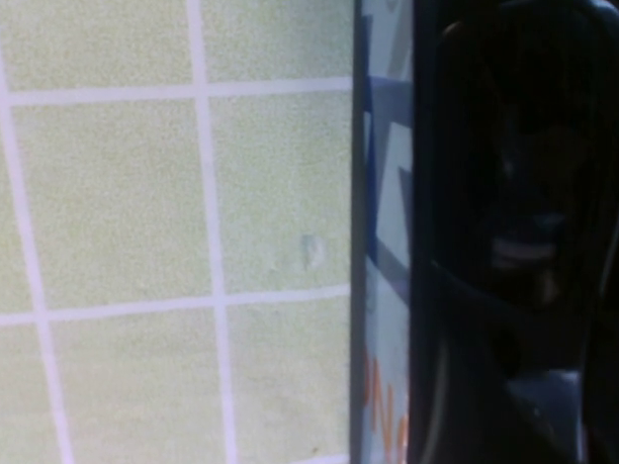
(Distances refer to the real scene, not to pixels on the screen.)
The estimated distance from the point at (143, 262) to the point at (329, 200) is 4 cm.
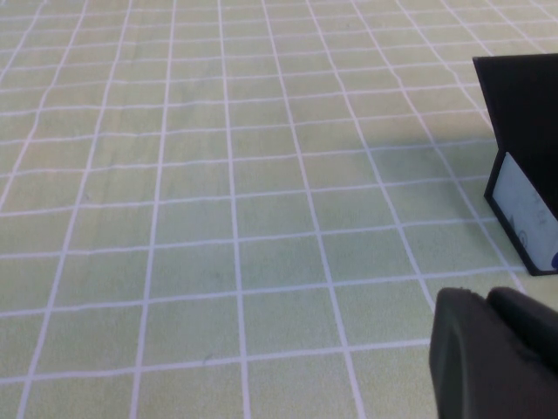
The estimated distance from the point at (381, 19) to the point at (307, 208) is 30 cm.
